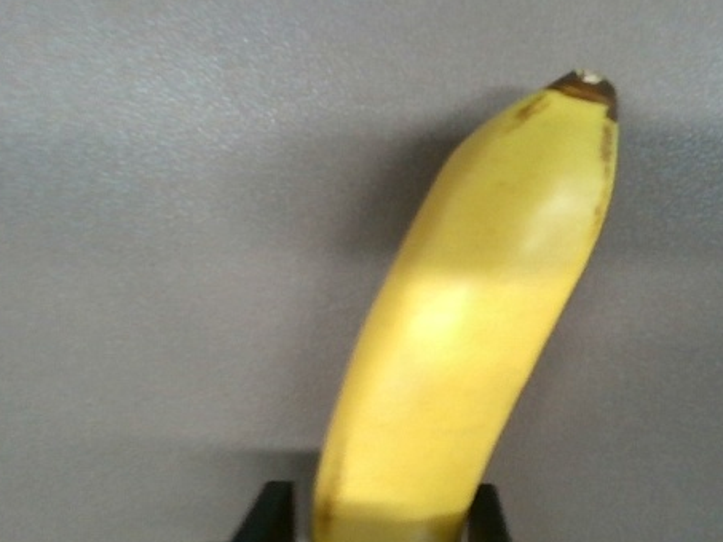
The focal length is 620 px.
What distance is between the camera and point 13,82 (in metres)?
0.155

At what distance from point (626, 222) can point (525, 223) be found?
0.047 metres

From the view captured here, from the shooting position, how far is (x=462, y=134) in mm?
148

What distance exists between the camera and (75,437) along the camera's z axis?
0.172 metres

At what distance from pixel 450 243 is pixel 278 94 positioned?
0.060 metres

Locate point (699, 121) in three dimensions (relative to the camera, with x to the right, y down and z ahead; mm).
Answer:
(81, -36, 143)

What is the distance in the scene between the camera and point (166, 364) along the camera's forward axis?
0.166 meters

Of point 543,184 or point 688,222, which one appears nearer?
point 543,184

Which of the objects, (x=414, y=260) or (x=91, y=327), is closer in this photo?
(x=414, y=260)

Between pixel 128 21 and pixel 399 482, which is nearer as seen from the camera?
pixel 399 482

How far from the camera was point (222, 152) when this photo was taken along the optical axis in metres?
0.154

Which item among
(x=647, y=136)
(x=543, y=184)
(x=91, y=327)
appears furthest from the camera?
(x=91, y=327)

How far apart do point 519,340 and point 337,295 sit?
53 mm

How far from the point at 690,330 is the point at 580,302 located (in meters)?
0.030

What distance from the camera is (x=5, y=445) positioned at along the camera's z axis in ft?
0.572

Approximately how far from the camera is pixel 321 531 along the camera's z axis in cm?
13.5

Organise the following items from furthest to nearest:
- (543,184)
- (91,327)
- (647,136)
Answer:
(91,327) → (647,136) → (543,184)

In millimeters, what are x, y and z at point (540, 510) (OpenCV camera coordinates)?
(50, 67, 166)

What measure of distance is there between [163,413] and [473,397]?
89 mm

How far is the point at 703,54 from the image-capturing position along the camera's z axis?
0.460 feet

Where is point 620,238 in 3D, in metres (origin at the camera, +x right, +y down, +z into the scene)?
(0.064, -0.008, 0.150)

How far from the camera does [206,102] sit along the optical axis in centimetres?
15.2

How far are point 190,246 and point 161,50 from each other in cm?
4.6
